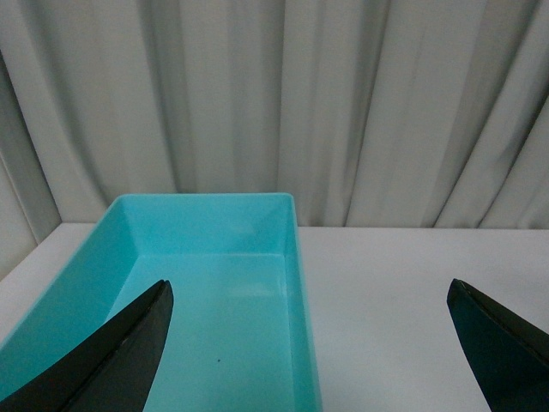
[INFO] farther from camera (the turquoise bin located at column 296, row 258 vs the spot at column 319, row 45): spot at column 319, row 45
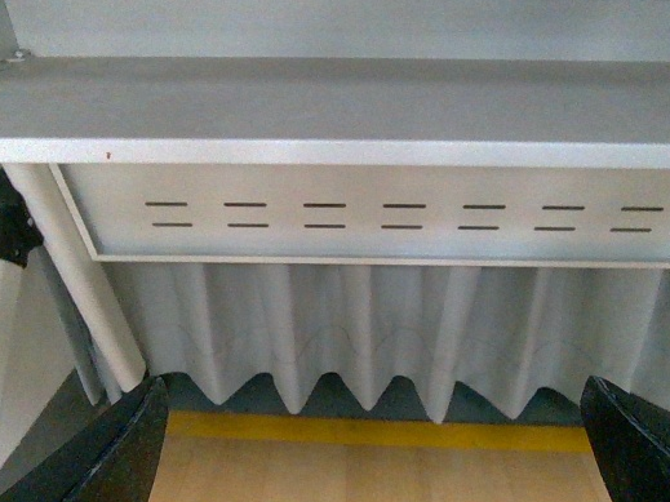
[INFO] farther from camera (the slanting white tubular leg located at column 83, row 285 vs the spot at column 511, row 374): spot at column 511, row 374
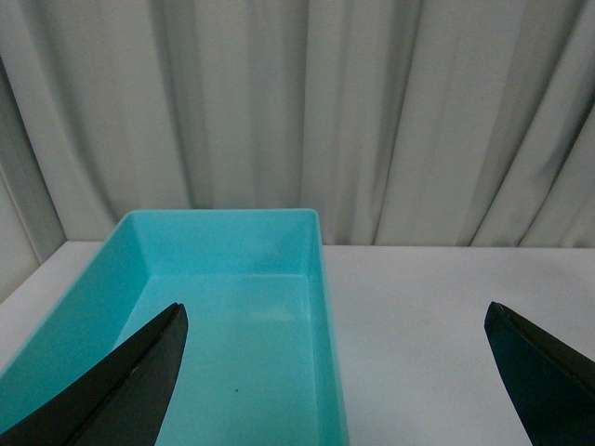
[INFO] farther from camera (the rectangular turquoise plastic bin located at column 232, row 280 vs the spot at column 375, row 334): rectangular turquoise plastic bin located at column 232, row 280
